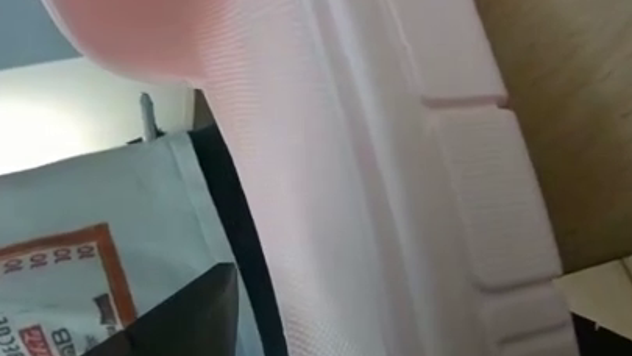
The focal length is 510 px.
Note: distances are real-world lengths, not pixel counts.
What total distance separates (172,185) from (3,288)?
0.834 feet

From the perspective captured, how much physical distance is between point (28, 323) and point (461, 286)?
72.5cm

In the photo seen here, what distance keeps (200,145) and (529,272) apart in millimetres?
727

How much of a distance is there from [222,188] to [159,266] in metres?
0.14

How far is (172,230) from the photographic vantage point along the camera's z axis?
73.7 centimetres

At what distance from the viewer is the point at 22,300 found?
649mm

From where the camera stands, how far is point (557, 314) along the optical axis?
67 mm

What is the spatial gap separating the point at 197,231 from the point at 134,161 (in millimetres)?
137

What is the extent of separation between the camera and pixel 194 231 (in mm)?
751

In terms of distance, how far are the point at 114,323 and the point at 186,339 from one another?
706 mm

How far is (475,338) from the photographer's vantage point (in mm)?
66

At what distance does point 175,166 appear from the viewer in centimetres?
75.3

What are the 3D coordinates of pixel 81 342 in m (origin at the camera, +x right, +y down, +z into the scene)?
(-0.318, 0.224, 0.677)

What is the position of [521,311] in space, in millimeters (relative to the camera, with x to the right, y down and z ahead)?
(27, 18, 67)

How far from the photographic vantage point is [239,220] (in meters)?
0.77

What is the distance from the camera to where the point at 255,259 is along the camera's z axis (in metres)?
0.78

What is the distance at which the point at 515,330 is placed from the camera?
6.6cm

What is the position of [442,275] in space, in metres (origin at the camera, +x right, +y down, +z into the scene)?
(0.017, 0.013, 0.067)
